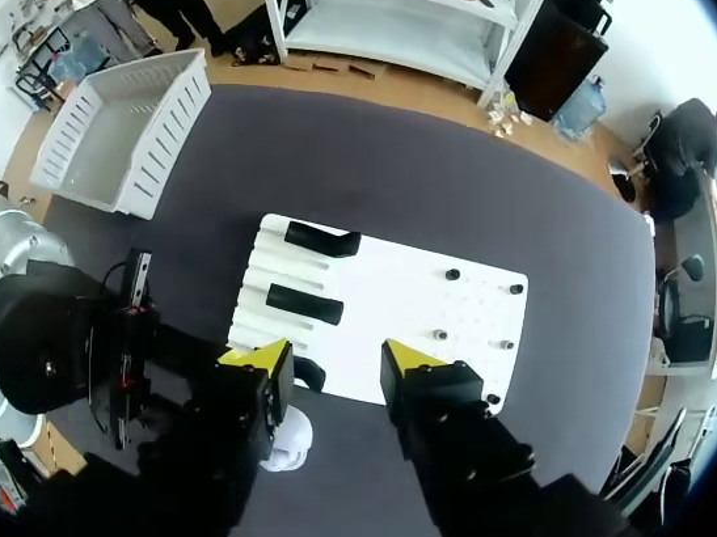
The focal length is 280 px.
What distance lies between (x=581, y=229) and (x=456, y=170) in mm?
208

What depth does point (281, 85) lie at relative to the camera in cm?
115.2

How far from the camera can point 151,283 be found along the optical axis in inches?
9.97

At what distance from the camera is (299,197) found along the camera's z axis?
0.28 m

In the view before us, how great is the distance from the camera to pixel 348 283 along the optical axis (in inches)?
10.30

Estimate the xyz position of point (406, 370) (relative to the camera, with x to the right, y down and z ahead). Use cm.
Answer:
(1.7, 3.5, 8.9)

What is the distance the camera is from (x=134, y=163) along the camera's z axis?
20.2cm

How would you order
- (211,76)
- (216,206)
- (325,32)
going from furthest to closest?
(211,76)
(325,32)
(216,206)

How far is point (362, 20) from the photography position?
1.09 metres

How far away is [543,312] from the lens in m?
0.27

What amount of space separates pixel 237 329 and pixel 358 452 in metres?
0.17

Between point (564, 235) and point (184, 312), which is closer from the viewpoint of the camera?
point (184, 312)

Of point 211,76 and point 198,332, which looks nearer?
point 198,332

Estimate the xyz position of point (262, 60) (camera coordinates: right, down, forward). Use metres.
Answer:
(-0.517, -1.128, 1.135)

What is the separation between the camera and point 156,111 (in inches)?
8.04

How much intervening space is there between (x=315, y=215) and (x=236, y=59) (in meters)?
1.59

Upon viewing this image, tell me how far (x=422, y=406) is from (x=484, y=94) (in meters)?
1.51

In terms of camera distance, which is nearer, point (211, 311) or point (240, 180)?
point (211, 311)

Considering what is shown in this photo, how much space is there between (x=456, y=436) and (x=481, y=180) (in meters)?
0.30

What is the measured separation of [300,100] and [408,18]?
1.53 metres

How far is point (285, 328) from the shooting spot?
25.2cm

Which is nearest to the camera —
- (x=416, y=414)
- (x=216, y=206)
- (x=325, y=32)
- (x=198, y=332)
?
(x=416, y=414)

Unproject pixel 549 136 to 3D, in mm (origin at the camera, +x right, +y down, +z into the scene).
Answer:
(1128, -728, 1191)
